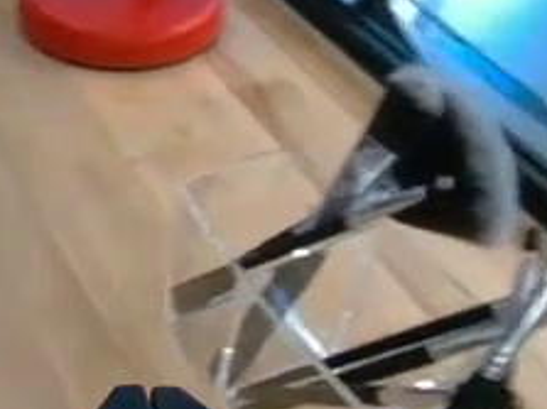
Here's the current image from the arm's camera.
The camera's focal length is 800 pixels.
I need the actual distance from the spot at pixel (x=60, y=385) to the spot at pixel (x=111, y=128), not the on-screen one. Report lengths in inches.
Roughly 7.6 inches.
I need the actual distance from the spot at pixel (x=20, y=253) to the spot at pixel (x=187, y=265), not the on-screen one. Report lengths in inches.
Roughly 3.3 inches.
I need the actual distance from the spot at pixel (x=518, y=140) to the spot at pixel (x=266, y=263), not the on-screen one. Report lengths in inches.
Roughly 9.1 inches.
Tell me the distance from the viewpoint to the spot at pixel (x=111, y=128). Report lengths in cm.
I'd say 47.9 centimeters.
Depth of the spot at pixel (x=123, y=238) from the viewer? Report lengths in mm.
It's 407 millimeters away.
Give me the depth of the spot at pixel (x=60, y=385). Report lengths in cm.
Roughly 33.1 centimeters from the viewpoint.
